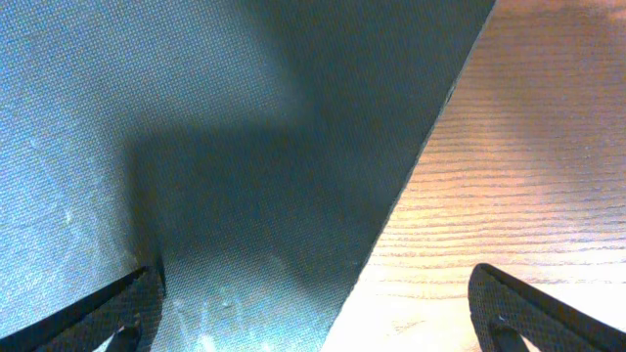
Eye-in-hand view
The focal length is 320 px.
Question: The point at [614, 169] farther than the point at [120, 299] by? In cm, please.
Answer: ~11.9 cm

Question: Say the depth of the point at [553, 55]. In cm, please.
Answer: ~18.4 cm

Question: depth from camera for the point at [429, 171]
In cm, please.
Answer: ~18.5 cm

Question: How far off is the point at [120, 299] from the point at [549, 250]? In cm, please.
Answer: ~23.1 cm

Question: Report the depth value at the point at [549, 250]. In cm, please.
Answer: ~19.7 cm

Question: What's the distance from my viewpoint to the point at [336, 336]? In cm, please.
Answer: ~19.0 cm

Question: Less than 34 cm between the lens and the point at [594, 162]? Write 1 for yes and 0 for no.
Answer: 1

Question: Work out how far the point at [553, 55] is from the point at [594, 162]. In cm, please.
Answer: ~7.2 cm

